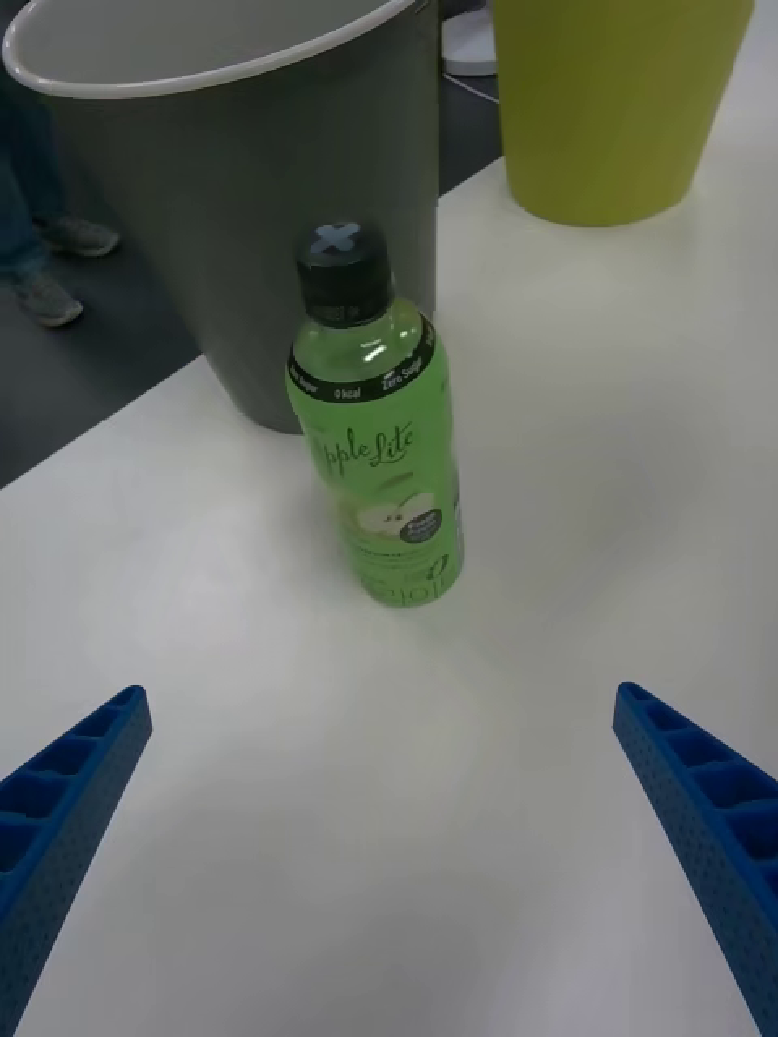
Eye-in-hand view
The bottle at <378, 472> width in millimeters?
59
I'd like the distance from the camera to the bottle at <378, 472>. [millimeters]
251
